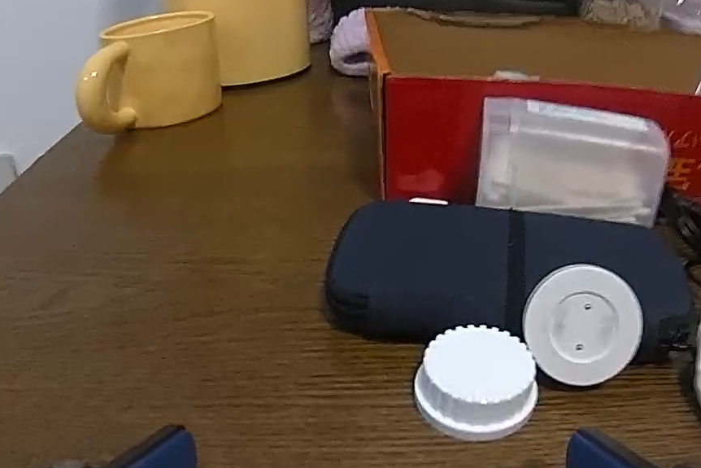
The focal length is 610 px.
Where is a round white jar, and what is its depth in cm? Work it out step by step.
Position in the image: (581, 324)
Endpoints: (556, 269), (610, 378)
Apparent size = √((610 - 556)² + (378 - 269)²) = 122 px
Physical size ≈ 4.0 cm
Depth = focal length · physical size / apparent size = 610 · 4.0 / 122 = 20.0 cm
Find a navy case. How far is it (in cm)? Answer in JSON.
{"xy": [448, 273], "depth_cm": 21.4}
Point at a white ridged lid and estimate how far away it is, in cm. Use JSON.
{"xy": [474, 381], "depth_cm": 18.3}
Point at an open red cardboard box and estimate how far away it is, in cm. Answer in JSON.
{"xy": [433, 134], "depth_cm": 28.2}
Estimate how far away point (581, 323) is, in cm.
19.0
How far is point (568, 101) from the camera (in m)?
0.269
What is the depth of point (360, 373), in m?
0.211
